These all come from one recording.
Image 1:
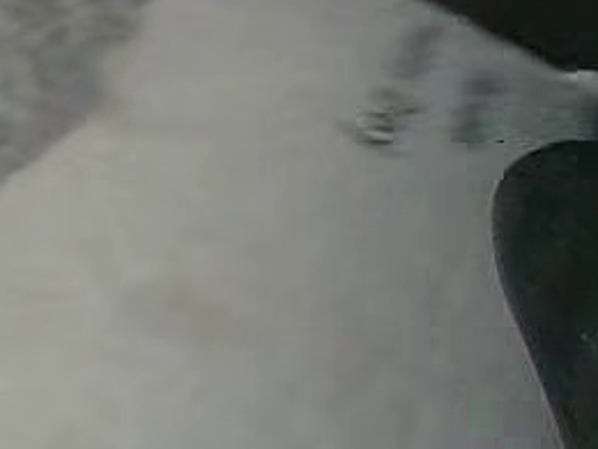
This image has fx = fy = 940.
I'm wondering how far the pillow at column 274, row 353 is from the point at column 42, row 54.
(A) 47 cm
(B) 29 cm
(A)
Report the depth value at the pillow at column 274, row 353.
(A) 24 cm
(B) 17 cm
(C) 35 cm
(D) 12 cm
(C)
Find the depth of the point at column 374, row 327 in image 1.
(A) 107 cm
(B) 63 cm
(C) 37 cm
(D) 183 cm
(C)
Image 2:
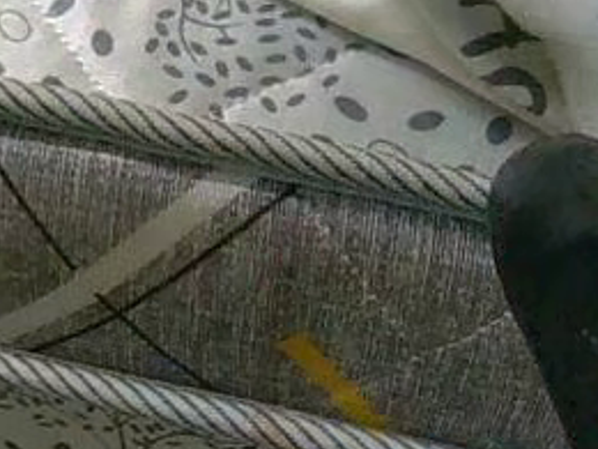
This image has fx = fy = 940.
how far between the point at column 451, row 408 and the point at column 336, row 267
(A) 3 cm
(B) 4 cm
(B)
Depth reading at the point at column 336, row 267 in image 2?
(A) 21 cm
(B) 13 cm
(A)
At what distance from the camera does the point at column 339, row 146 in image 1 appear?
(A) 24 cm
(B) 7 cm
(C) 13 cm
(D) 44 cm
(D)
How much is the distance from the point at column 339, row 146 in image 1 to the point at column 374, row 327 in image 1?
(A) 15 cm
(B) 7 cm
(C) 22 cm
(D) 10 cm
(D)
